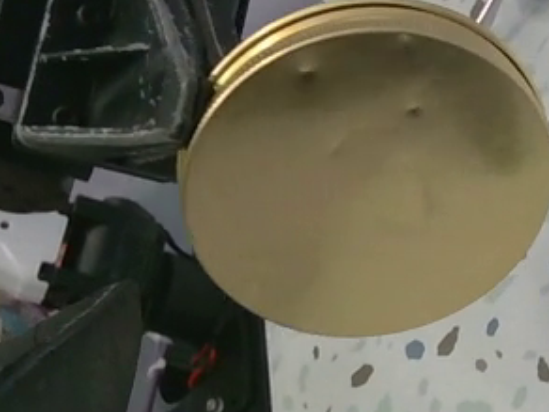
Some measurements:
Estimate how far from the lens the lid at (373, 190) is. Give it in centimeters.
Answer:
15.7
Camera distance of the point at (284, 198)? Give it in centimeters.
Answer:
15.8
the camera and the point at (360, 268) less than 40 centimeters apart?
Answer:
yes
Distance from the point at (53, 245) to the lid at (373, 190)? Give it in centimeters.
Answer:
38.7
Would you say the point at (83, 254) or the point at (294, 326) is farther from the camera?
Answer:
point at (83, 254)
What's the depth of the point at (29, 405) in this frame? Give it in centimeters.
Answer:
10.4
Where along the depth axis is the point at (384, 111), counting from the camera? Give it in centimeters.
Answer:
14.7
